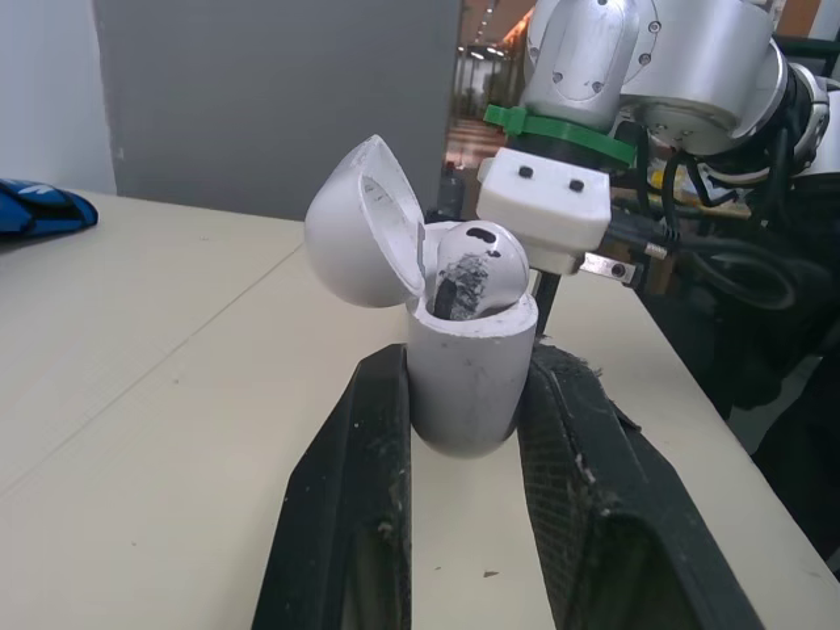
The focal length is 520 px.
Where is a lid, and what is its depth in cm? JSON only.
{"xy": [362, 232], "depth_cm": 6.8}
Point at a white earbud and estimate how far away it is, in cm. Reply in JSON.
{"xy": [482, 261], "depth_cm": 7.7}
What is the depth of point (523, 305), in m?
0.078
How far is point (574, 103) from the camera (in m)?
0.224
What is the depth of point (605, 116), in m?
0.225
